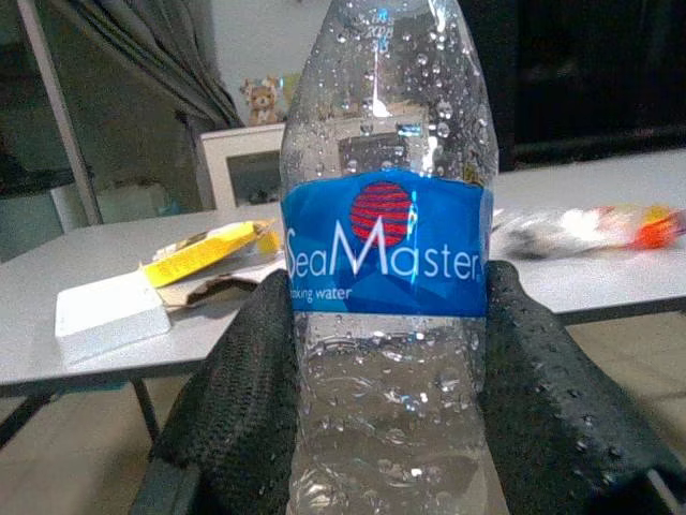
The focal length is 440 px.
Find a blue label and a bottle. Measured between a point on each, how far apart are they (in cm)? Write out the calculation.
Blue label: at (391, 241), depth: about 7.8 cm
Bottle: at (389, 150), depth: about 8.3 cm
Difference across the image: about 1.7 cm
Depth difference = 8.3 - 7.8 = 0.5 cm
Distance = sqrt(difference across the image^2 + depth difference^2) = sqrt(1.7^2 + 0.5^2) = 1.8 cm
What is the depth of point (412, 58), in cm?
8.7
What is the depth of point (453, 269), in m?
0.08
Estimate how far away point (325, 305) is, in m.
0.08
